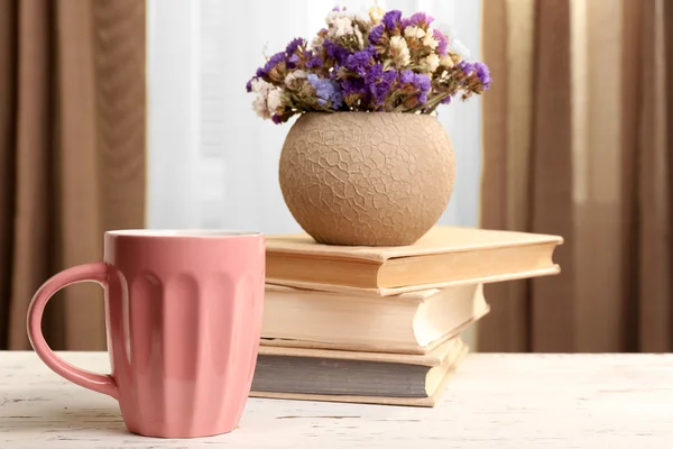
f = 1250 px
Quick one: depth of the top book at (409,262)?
783 millimetres
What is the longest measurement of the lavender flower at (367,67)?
158 millimetres
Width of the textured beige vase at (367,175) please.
116 millimetres
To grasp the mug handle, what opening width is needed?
50 millimetres
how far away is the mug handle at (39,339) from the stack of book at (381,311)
214 millimetres
